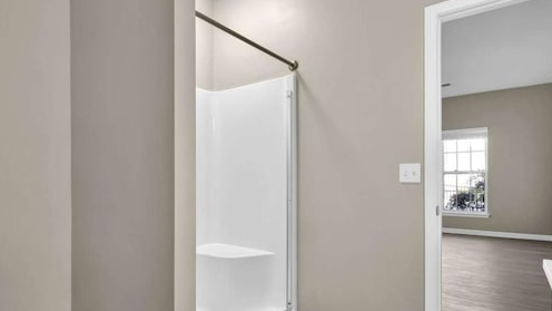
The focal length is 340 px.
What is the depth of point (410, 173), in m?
1.97
